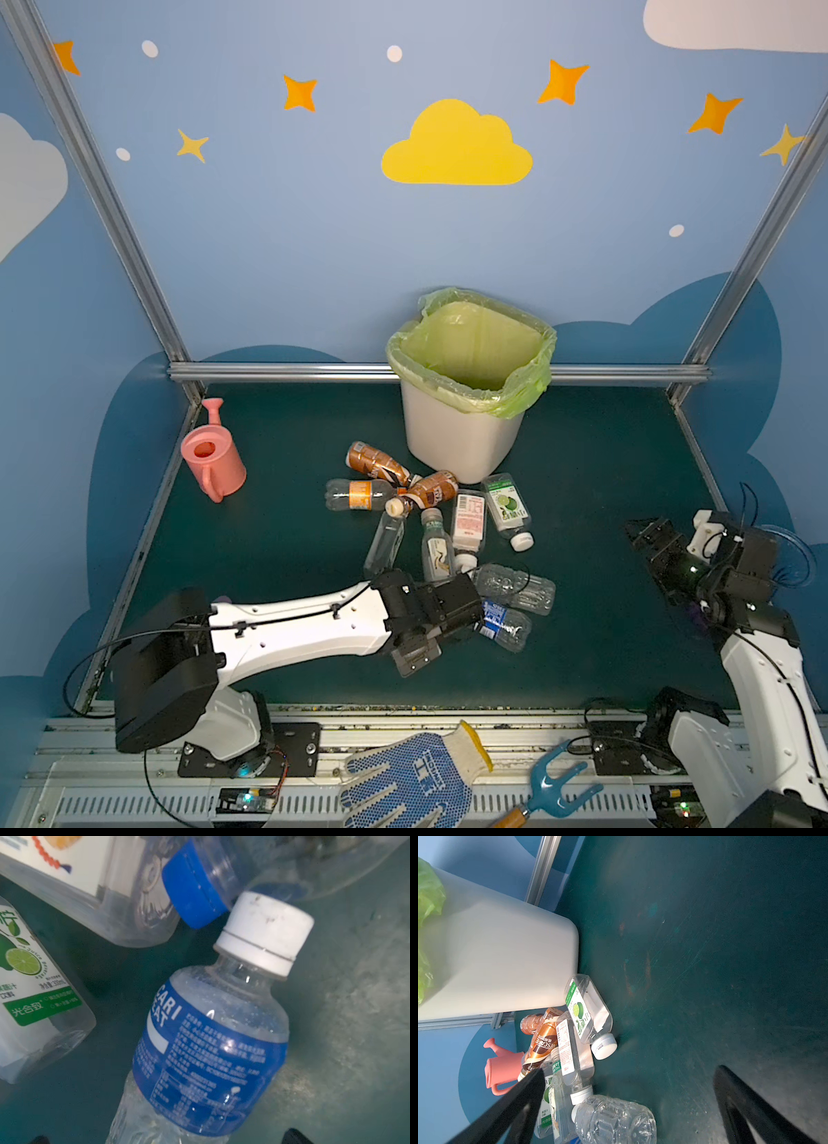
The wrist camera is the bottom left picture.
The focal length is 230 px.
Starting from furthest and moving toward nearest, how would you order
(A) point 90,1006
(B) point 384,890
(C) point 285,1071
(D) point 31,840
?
(A) point 90,1006
(C) point 285,1071
(B) point 384,890
(D) point 31,840

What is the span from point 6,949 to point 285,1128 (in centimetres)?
21.0

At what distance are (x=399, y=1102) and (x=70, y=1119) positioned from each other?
248 mm

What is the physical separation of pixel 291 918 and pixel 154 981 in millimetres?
92

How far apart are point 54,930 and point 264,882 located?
0.156m

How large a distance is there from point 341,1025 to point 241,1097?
7.3 cm

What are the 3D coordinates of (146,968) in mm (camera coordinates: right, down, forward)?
(-41, -13, 154)

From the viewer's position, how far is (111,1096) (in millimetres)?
183

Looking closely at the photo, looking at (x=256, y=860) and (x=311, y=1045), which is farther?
(x=311, y=1045)

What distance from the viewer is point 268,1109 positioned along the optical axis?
0.153m

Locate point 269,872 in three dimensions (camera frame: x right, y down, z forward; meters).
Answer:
(0.022, -0.038, 0.092)

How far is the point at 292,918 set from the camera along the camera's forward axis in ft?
0.305

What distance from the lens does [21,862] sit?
0.303 feet

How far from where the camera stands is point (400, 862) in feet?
0.389

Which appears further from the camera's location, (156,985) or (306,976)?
(156,985)

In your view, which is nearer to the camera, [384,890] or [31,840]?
[31,840]

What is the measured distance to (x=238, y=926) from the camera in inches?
3.75

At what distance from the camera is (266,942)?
0.094m

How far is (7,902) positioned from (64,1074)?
0.476ft

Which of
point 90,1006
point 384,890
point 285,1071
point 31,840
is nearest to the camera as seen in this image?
point 31,840

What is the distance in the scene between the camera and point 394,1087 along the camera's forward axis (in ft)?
0.442

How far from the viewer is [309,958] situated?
132 millimetres

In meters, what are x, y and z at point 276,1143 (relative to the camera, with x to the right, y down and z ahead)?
(0.045, 0.093, 0.156)
